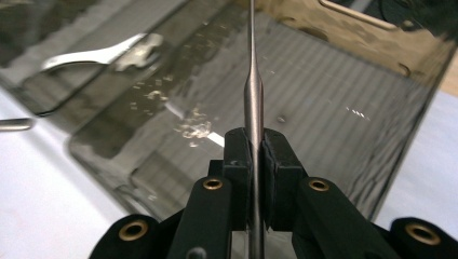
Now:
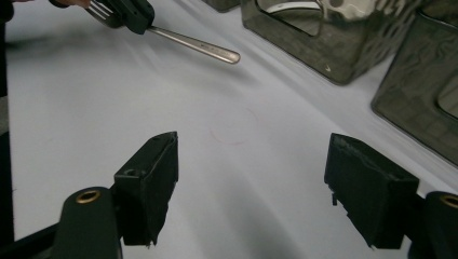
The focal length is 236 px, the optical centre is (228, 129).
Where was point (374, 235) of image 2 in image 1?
on the gripper
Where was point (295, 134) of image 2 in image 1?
[54, 232]
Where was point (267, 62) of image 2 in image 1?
[40, 140]
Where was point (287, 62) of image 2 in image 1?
[61, 136]
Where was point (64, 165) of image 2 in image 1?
out of view
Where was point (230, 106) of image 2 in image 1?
out of view
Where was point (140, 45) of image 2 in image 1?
out of view
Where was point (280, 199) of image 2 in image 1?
out of view
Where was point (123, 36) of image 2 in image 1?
out of view
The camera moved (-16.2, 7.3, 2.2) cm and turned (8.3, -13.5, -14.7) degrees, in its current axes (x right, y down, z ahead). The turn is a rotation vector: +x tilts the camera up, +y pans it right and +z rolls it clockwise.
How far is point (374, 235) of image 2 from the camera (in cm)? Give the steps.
Same point in image 1: it moves with the camera, so can't triangulate
Depth ≈ 7.0 cm
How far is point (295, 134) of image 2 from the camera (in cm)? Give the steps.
Same point in image 1: (54, 232)
Lens distortion: small
Without the rotation = (54, 232) rotated by (-8.3, 13.5, 14.7) degrees = (99, 219)
Disparity in x = 99 - 295 = -196 px
Pixels from centre = 99 - 228 = -129 px
Depth = (focal length · move right - pixels from centre · move ahead) / disparity = (236 · (-16.2) - (-129) · 2.2) / (-196) = (-3823.2 - (-283.8)) / (-196) = -3539.4 / (-196) = 18.1 cm
